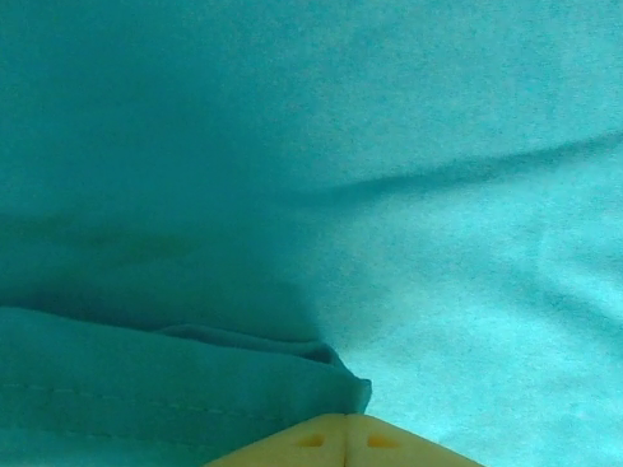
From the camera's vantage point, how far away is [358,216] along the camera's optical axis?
98mm

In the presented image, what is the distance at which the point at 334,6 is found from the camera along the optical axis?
87 millimetres

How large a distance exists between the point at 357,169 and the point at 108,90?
46 mm

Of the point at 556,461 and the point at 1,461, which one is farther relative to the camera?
the point at 556,461

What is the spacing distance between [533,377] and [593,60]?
7.2 cm

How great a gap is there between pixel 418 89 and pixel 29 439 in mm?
95

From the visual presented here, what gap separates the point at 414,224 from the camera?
100mm

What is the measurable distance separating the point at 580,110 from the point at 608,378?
69mm

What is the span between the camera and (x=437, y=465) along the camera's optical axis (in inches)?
2.67

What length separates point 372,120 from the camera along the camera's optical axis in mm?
93

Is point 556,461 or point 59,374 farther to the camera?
point 556,461

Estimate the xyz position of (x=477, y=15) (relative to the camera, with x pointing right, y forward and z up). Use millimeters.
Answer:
(31, 91, 40)

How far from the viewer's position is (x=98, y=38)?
0.09 meters

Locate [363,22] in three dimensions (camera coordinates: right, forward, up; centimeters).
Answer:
(0.9, 8.9, 3.7)

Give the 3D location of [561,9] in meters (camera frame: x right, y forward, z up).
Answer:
(0.047, 0.093, 0.043)

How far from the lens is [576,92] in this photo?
0.320ft

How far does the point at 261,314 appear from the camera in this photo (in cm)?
10.2

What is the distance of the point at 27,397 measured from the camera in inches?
3.50

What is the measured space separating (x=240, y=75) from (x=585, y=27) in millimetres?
67

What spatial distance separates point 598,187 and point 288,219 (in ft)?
0.22

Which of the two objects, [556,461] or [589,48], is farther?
[556,461]
